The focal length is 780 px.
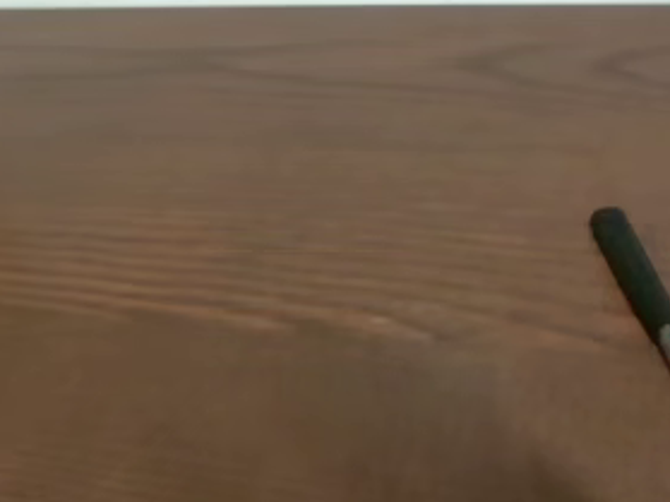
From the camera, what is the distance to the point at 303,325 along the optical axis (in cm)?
34.4

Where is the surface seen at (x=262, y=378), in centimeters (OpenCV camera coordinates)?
(-2.9, 5.1, 32.4)

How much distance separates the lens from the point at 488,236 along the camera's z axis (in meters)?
0.376

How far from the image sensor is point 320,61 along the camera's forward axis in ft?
1.761

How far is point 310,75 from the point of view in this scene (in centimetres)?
52.2

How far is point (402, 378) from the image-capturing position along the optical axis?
316 mm

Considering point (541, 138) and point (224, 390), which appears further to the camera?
point (541, 138)

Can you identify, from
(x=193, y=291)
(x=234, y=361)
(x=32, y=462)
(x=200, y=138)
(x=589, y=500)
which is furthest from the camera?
(x=200, y=138)

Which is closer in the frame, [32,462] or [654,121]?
[32,462]

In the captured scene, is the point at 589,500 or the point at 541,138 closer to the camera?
the point at 589,500

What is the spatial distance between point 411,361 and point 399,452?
44 mm

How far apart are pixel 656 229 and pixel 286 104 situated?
238mm

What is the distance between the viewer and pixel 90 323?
14.18 inches

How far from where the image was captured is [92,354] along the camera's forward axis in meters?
0.345

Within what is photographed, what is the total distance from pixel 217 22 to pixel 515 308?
37.8cm

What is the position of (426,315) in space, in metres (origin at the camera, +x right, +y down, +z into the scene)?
(0.040, 0.028, 0.341)

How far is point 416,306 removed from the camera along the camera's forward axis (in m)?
0.345

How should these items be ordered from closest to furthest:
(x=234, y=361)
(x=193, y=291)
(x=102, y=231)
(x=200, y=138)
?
(x=234, y=361) < (x=193, y=291) < (x=102, y=231) < (x=200, y=138)

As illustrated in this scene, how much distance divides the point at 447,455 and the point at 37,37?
49.8 centimetres

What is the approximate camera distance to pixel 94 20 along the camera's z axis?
63.5 cm

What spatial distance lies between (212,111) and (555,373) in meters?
0.286

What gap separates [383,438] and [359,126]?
0.737 ft

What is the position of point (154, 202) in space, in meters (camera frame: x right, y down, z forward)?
(-0.097, -0.027, 0.426)
